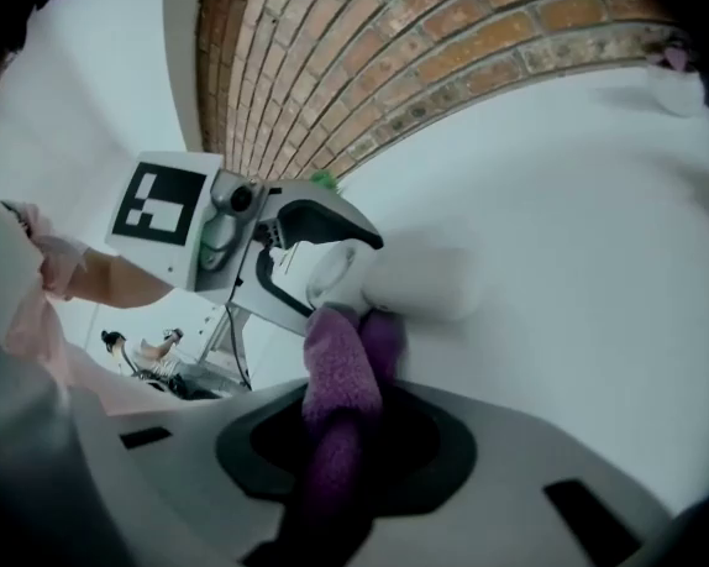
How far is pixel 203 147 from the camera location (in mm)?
786

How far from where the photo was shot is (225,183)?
98 mm

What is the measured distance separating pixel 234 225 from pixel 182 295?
7.645 feet

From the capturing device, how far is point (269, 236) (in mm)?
150

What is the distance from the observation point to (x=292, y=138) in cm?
53.8

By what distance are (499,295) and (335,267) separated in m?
0.111

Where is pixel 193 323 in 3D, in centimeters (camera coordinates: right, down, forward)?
(-177.8, 43.9, 163.9)

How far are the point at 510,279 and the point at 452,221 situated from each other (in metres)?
0.075

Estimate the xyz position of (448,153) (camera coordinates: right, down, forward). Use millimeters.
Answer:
(128, -174, 207)

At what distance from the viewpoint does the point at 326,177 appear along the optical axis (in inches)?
17.82

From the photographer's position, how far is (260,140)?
0.598 meters

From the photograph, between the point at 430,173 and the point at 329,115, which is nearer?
the point at 430,173

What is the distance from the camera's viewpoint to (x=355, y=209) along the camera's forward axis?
16.0 cm

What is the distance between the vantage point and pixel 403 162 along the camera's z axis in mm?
302

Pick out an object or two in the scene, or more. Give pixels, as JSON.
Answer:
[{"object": "cloth", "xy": [337, 355]}]

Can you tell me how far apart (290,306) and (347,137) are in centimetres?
54.4

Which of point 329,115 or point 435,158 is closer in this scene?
point 435,158

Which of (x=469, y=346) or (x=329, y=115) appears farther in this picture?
(x=329, y=115)
